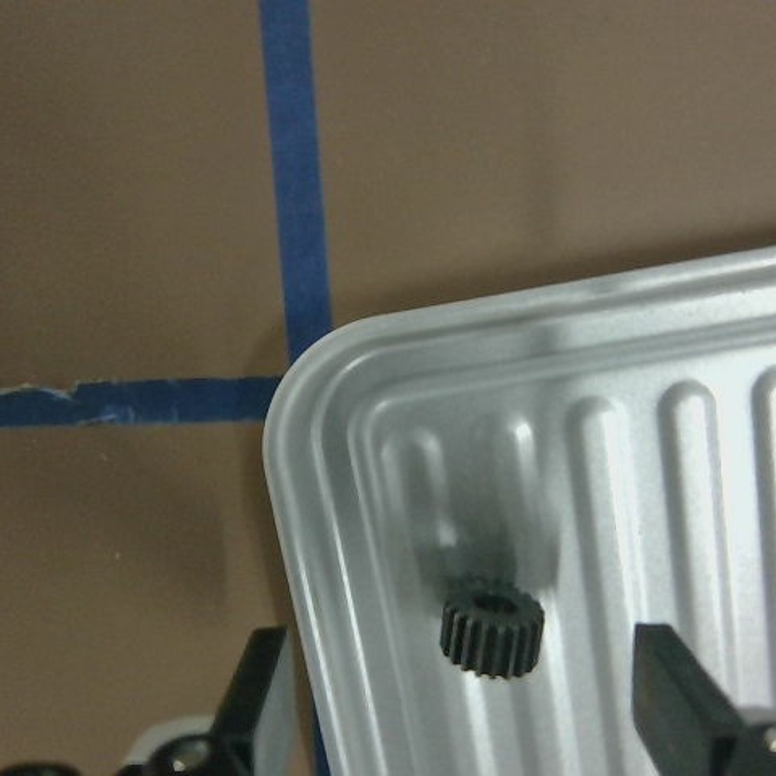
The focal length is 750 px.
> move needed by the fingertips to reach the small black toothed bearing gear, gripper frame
About 0.2 in to the right, 0.4 in up and 0.2 in back.
